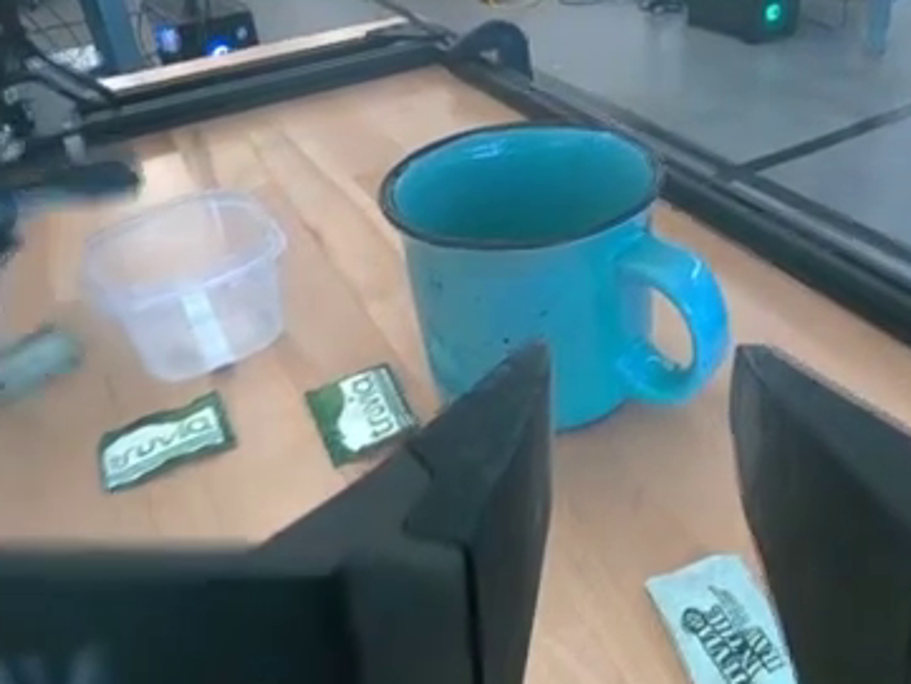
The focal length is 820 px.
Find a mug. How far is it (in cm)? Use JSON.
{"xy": [516, 203], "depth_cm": 37.7}
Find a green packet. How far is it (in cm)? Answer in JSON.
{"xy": [359, 405], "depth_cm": 35.6}
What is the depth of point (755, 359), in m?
0.099
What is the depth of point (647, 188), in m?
0.314
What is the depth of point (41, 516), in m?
0.312
